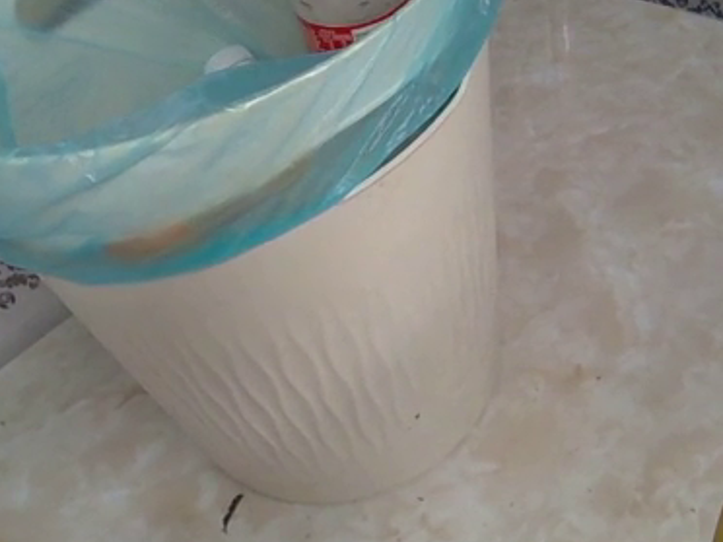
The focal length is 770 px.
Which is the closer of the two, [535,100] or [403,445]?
[403,445]

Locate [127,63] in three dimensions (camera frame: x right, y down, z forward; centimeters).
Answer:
(-14.2, -12.6, 45.5)

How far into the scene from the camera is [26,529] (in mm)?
499

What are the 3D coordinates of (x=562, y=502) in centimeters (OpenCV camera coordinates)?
(11.3, 13.0, 43.5)

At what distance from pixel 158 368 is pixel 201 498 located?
0.551 feet

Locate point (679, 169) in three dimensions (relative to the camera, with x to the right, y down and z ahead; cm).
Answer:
(24.1, -7.7, 58.1)

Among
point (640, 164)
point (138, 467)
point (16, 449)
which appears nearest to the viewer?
point (138, 467)

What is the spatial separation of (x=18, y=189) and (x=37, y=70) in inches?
7.73

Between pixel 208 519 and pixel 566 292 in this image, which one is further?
pixel 566 292

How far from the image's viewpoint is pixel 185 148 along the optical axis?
233 mm

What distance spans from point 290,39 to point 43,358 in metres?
0.324

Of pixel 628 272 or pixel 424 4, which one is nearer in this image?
pixel 424 4

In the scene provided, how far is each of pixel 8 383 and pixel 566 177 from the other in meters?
0.465

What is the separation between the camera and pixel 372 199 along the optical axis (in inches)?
11.11

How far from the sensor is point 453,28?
0.268m

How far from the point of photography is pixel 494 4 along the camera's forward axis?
11.51 inches

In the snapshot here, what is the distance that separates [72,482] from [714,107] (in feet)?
1.850

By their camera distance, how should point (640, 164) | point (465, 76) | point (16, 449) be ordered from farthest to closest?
point (640, 164)
point (16, 449)
point (465, 76)

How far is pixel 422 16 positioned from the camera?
0.829 ft

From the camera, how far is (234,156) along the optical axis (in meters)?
0.238

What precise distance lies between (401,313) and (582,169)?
0.319 meters

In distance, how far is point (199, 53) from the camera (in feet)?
1.552

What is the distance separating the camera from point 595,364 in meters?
0.488
